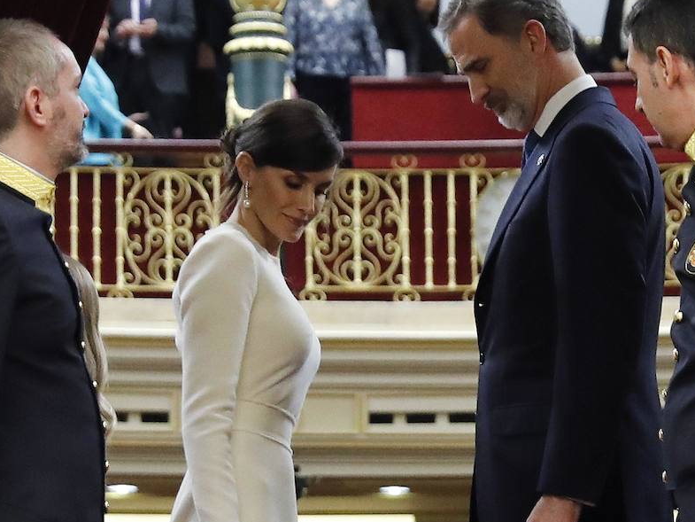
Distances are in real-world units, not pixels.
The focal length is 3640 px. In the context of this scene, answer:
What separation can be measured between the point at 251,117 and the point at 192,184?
40.8ft

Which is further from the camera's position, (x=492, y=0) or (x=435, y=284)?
(x=435, y=284)

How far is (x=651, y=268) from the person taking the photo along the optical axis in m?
5.96

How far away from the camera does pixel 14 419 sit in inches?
217

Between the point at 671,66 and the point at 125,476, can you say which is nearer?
the point at 671,66

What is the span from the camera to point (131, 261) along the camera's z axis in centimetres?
1846

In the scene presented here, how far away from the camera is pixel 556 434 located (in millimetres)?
5497

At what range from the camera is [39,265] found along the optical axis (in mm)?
5598

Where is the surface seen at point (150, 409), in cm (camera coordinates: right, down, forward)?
(-103, 77, 1896)

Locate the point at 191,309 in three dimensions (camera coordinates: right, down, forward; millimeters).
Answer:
(-251, 79, 5863)

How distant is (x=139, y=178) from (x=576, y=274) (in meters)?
13.1

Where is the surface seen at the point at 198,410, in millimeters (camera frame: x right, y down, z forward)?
(-238, 239, 5806)

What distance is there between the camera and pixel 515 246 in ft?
19.1

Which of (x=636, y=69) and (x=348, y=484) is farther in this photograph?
(x=348, y=484)

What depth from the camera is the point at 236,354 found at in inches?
229

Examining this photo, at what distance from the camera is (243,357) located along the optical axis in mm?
5913

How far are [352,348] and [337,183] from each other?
859mm

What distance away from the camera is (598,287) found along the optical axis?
5.60 m

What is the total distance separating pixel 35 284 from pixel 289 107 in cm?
73

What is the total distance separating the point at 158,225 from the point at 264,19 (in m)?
1.19

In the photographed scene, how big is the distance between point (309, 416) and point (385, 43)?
258cm
